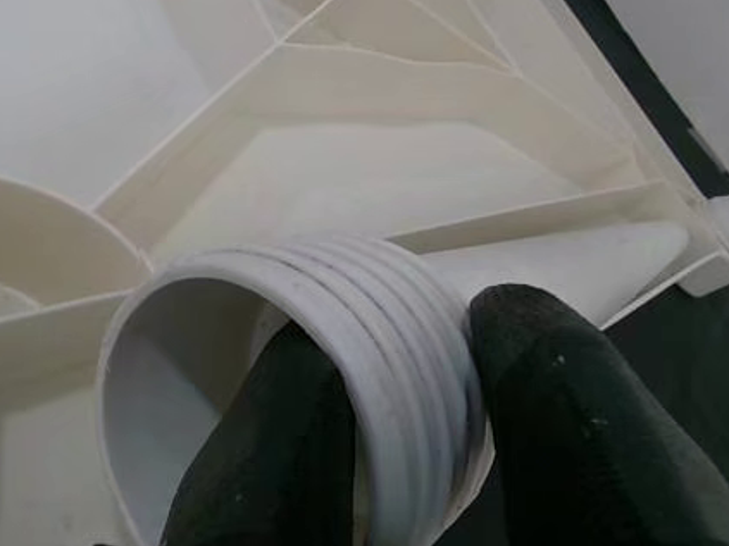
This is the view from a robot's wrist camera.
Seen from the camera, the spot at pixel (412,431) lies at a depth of 8 centimeters.
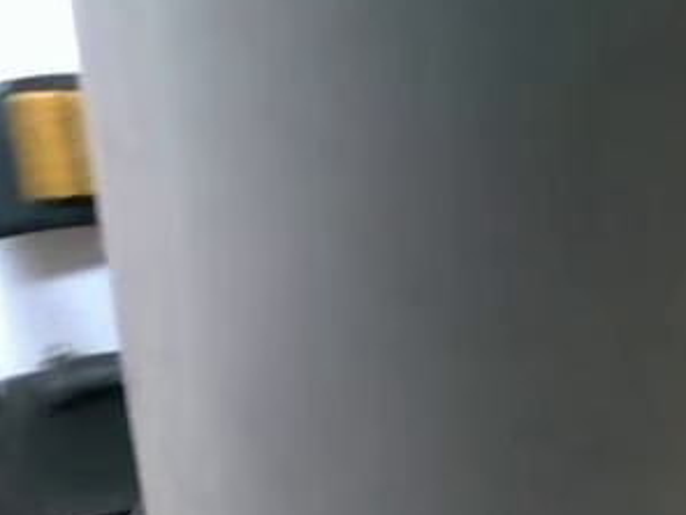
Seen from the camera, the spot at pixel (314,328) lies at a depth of 5 centimeters.
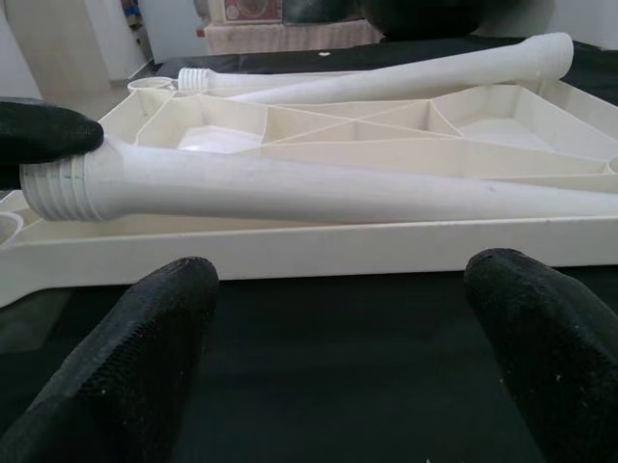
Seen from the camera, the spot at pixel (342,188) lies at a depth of 23 centimeters.
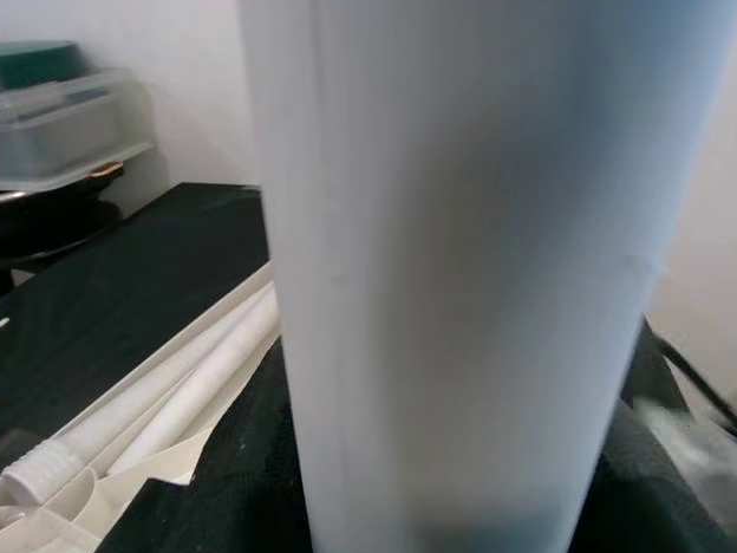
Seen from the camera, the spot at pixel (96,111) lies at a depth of 79 centimeters.
